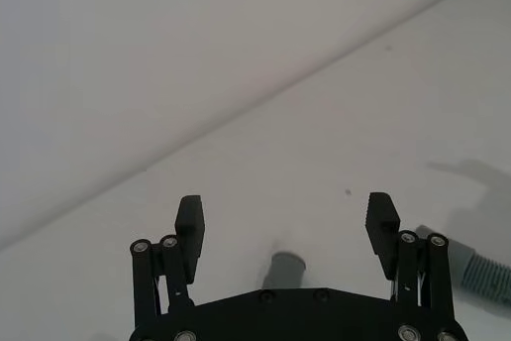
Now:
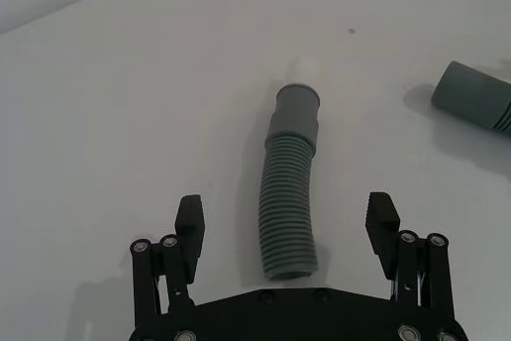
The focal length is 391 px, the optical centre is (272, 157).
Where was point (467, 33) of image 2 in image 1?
[448, 187]
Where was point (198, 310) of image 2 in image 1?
on the gripper
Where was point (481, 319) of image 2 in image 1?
out of view
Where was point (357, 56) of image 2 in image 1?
[343, 220]
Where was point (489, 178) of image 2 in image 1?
out of view
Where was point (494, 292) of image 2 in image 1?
out of view
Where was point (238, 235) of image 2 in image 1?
out of view
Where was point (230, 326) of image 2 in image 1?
on the gripper
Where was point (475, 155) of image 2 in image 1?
hidden
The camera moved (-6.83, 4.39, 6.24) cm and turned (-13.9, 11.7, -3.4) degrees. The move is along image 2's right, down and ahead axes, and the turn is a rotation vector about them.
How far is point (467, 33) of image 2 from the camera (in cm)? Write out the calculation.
Match in image 1: (448, 187)
Lens distortion: small
Without the rotation = (448, 187) rotated by (13.9, -11.7, 3.4) degrees = (360, 100)
Shift in x = 360 − 467 = -107 px
Pixels from centre = 360 − 272 = 88 px
Depth = (focal length × move right − pixels from centre × move ahead) ÷ shift = (391 × (-6.83) − 88 × 6.24) ÷ (-107) = (-2670.53 − 549.12) ÷ (-107) = -3219.65 ÷ (-107) = 30.1 cm
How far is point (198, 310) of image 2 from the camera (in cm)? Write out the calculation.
Match in image 1: it moves with the camera, so can't triangulate
Depth ≈ 10.4 cm
